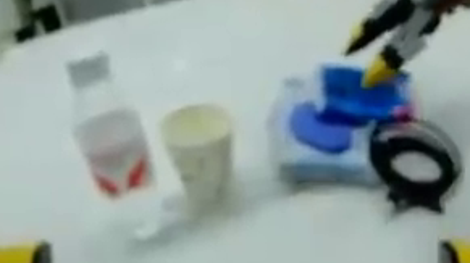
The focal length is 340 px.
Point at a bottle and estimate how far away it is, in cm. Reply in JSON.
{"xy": [109, 126], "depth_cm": 24.0}
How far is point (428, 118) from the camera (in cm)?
42.0
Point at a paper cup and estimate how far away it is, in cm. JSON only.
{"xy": [194, 133], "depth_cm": 30.5}
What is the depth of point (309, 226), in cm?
29.6
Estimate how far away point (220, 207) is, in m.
0.33
